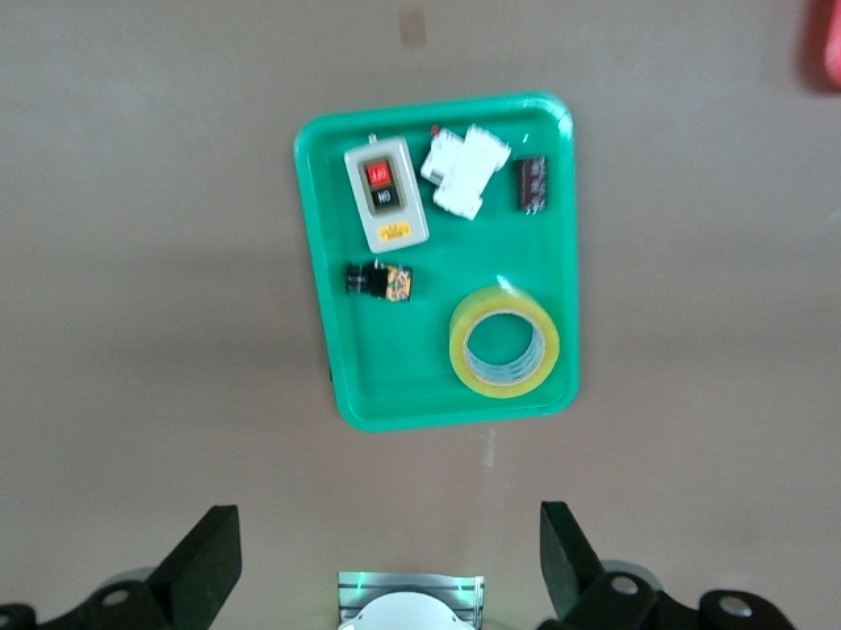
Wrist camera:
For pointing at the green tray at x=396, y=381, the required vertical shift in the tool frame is down.
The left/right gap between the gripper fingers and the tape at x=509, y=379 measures 9.9 centimetres right.
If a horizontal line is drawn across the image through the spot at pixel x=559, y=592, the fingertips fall above it.
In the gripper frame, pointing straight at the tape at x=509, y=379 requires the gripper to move down.
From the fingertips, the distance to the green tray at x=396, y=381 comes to 41.7 centimetres.
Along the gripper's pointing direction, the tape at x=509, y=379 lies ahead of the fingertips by 37.2 centimetres.
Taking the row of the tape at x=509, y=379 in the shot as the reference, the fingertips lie below it.
